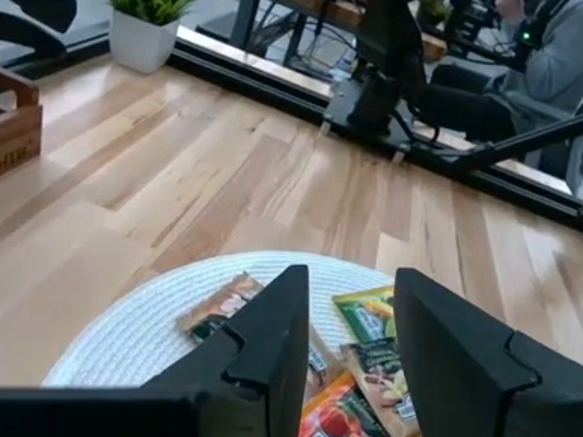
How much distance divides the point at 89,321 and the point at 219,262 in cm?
11.0

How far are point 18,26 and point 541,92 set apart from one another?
5.443ft

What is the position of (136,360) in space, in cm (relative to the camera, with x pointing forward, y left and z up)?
(30.3, 9.4, -8.6)

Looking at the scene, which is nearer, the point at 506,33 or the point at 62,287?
the point at 62,287

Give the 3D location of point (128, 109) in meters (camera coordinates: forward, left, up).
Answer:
(0.556, 0.183, 0.123)

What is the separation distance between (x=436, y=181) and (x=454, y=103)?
4.268 feet

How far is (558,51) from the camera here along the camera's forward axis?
156.8 cm

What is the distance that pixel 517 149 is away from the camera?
63.4cm

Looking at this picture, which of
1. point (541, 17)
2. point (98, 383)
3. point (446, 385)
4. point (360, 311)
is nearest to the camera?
point (446, 385)

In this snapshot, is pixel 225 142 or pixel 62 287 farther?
pixel 225 142

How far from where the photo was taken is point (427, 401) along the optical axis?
84 mm

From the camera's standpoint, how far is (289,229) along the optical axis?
46.4 cm

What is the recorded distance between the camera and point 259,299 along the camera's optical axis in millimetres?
86

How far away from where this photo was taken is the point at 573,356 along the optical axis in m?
0.437

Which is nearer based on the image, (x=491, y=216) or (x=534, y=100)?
(x=491, y=216)

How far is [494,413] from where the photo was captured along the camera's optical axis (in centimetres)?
6.1

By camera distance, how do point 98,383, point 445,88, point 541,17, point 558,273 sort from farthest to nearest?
1. point 445,88
2. point 541,17
3. point 558,273
4. point 98,383

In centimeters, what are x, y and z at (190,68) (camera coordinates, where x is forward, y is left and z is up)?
(68.6, 14.1, 21.0)

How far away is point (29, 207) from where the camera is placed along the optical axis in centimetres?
38.5

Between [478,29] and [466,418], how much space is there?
1.874 meters

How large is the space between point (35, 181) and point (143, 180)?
88mm

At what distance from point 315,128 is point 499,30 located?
51.25 inches

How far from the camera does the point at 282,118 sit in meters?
0.664
